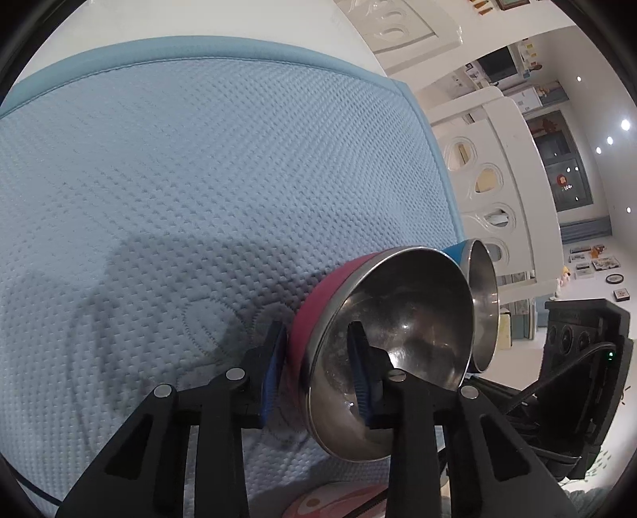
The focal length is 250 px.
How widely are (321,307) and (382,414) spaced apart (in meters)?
0.050

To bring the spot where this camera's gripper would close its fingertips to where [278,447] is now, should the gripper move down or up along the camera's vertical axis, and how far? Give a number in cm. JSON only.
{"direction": "down", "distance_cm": 8.5}

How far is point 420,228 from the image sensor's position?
231mm

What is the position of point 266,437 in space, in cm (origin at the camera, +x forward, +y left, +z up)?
(12.4, 3.1, -10.8)

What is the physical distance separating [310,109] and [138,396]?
23.1cm

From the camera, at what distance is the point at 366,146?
0.658ft

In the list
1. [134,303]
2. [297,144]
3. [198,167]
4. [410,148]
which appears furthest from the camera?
[410,148]

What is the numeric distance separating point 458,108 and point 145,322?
48.6 centimetres

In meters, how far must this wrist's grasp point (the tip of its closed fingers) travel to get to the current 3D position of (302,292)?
0.029

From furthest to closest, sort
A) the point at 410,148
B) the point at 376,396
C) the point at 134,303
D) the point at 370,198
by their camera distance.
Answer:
1. the point at 410,148
2. the point at 370,198
3. the point at 134,303
4. the point at 376,396

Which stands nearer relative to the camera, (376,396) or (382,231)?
(376,396)

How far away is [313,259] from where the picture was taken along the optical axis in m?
0.159

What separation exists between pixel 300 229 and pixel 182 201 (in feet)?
0.248

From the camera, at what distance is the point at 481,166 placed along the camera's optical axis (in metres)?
0.314

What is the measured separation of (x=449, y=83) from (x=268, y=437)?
435.4 centimetres

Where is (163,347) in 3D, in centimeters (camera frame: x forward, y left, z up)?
(10.4, 7.9, -4.2)

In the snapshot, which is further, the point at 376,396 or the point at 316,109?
the point at 316,109

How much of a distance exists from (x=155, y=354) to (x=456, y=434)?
0.449 ft

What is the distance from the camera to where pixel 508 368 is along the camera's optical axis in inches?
51.18

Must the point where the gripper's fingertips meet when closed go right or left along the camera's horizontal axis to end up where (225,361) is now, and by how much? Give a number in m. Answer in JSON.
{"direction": "left", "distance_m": 0.050}

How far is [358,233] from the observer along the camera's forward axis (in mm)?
182

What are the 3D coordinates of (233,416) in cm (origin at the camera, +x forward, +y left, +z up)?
(6.2, 2.5, -4.6)

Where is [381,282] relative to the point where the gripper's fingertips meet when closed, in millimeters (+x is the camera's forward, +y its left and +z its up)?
(20, -41, 24)

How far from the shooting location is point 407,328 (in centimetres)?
15.9

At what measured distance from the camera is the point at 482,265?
0.685ft

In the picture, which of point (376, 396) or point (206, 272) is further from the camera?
point (206, 272)

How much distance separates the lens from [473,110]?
0.932 ft
